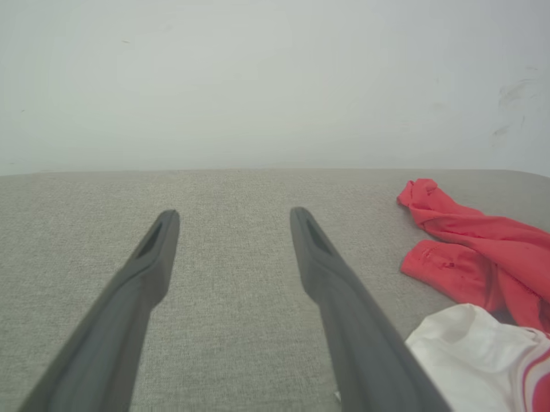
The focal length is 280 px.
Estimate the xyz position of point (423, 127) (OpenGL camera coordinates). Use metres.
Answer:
(0.342, 0.182, -0.671)

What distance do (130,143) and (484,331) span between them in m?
0.59

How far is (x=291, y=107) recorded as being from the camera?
574 millimetres

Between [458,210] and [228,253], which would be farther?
[458,210]

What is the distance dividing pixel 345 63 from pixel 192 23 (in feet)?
0.97

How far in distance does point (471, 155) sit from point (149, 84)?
2.570ft

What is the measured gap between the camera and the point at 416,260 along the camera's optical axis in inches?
10.61

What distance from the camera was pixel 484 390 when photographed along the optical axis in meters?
0.17

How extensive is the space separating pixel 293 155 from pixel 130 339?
597mm

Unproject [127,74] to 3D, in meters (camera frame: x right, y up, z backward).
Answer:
(-0.265, 0.239, -0.471)

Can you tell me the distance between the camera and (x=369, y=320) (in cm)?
6.6

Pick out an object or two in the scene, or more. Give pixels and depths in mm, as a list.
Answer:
- garment [512, 269]: 236 mm

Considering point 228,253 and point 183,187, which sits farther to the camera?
point 183,187

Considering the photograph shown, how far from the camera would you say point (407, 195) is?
364 millimetres

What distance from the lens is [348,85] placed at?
1.883 ft

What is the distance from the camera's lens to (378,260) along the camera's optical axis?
28.2 centimetres

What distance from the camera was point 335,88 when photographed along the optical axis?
0.57 meters

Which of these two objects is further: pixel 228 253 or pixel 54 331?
pixel 228 253
